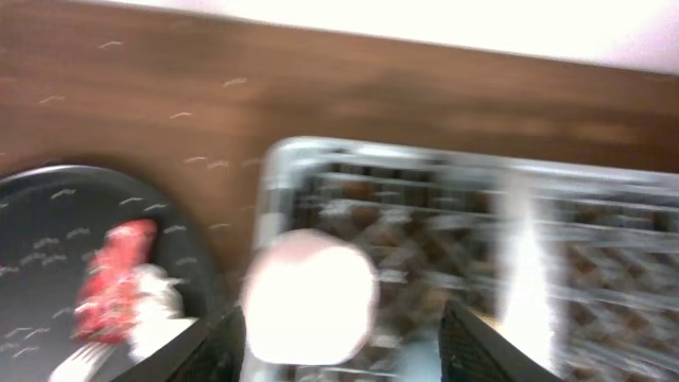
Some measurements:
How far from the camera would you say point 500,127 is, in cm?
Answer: Estimated at 41.1 cm.
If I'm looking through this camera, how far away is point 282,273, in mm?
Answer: About 267 mm.
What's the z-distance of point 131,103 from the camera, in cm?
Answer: Looks like 41.7 cm.
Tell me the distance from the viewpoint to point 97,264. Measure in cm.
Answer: 38.2 cm, roughly.
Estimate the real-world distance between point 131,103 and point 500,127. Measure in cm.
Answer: 44.8 cm or so.
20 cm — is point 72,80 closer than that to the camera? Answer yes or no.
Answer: No
